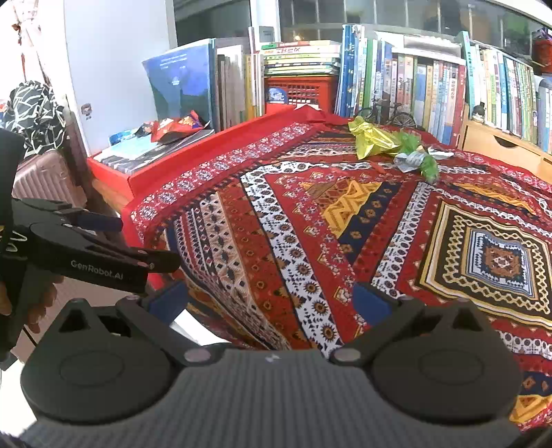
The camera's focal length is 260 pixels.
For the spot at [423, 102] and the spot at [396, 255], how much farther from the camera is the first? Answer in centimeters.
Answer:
29.4
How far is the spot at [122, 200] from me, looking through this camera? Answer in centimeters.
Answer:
41.9
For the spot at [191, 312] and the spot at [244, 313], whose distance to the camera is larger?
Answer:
spot at [191, 312]
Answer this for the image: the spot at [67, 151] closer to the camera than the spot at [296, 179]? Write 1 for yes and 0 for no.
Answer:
0
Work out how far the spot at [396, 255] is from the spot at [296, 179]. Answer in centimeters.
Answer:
20.4
